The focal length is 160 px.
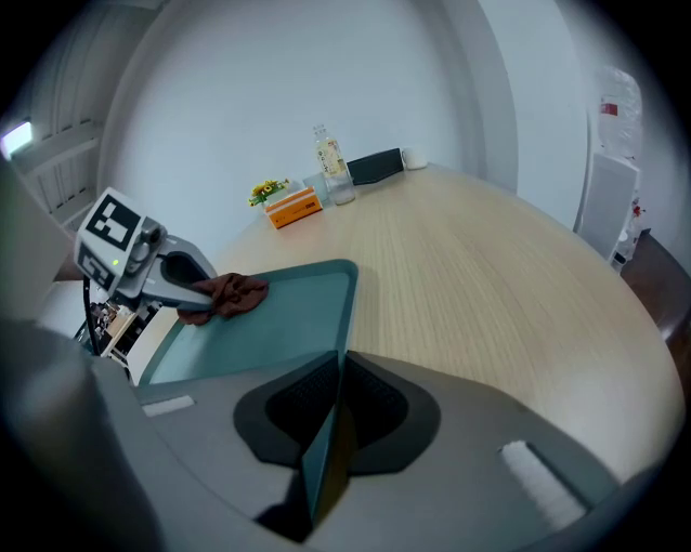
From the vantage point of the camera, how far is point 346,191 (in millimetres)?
414

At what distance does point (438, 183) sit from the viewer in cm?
35.4

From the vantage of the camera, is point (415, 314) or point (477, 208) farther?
point (477, 208)

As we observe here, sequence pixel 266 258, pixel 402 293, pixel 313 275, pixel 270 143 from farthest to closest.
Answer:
1. pixel 270 143
2. pixel 266 258
3. pixel 313 275
4. pixel 402 293

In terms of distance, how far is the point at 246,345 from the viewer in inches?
5.82

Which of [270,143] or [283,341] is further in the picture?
[270,143]

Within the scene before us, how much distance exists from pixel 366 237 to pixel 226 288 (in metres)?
0.211

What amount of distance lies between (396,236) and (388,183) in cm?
36.9

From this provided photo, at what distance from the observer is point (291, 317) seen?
0.514 feet

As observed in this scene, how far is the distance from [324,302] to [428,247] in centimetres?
13.5

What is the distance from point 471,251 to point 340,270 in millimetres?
149

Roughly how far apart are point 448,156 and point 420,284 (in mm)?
864

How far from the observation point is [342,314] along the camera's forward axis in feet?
0.479

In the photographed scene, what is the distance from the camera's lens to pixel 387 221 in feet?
0.878

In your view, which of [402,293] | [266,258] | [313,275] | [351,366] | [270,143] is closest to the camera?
[351,366]

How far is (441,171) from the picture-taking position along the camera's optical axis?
1.462 ft

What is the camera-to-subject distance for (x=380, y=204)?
0.349 metres

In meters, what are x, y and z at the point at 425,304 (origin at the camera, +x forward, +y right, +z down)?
(0.127, 0.066, 0.024)

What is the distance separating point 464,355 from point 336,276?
5.75 inches

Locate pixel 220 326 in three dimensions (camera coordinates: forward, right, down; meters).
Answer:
(0.186, -0.170, 0.069)

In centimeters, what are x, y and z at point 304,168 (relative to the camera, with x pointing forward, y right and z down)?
(75.3, -21.3, -56.5)

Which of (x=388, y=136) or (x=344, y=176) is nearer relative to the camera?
(x=344, y=176)

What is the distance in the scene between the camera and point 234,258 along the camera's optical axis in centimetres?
43.1
